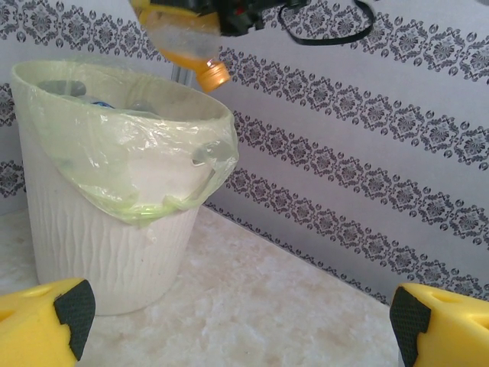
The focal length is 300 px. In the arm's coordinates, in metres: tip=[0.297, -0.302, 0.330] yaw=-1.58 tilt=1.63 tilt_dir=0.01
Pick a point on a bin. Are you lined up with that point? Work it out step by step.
Bin: at (107, 252)
Where the gripper would land if lowered vertically: below the picture
Offset right in the picture ≈ -0.117 m
Offset up in the picture ≈ 0.228 m
Picture right, in the arm's axes = (cos(yaw), sin(yaw)) = (cos(-1.58), sin(-1.58)) = (-0.009, -1.000)
Picture up, in the arm's axes = (-sin(yaw), cos(yaw)) = (1.000, -0.009)
Move = offset right · picture right + offset up · picture up = -0.117 · (-0.009, -1.000) + 0.228 · (1.000, -0.009) = (0.229, 0.115) m
Target = tip + move = (0.297, -0.302) + (0.229, 0.115) = (0.526, -0.187) m
Distance to move = √(0.229² + 0.115²) = 0.256 m
Lined up (within 0.02 m)? 0.256 ≥ 0.02, so no
